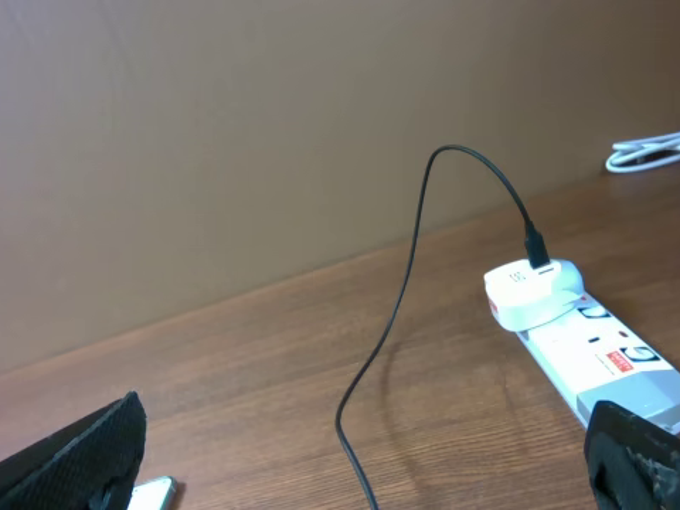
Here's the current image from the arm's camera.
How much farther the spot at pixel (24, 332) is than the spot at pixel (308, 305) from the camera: 13.8 cm.
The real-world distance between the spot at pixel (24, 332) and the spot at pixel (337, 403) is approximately 55.9 cm.
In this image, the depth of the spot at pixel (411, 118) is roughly 56.7 cm.
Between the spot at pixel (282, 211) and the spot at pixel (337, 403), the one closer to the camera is the spot at pixel (337, 403).
